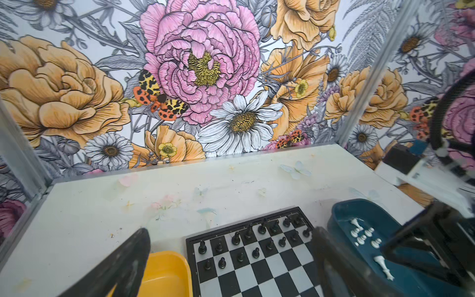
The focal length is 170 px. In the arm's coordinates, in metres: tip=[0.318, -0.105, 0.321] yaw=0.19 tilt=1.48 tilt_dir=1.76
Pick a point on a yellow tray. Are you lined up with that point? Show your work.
Yellow tray: pixel (167, 270)
Spot straight below the gripper: below the picture
Offset right in the picture ≈ -0.094 m
Offset up in the picture ≈ 0.104 m
Picture right, in the arm's axes = (cos(yaw), sin(yaw)) = (cos(0.19), sin(0.19)) = (0.982, 0.189)
Picture up, in the arm's axes = (-sin(yaw), cos(yaw)) = (-0.189, 0.982)
Move = offset right · picture right + offset up · picture up = -0.094 · (0.982, 0.189) + 0.104 · (-0.189, 0.982) = (-0.112, 0.084) m
New position = tip + move = (0.318, -0.105) + (-0.112, 0.084) = (0.206, -0.021) m
Distance to move = √((-0.112)² + 0.084²) = 0.140 m
Lined up (within 0.02 m)? 0.140 ≥ 0.02, so no
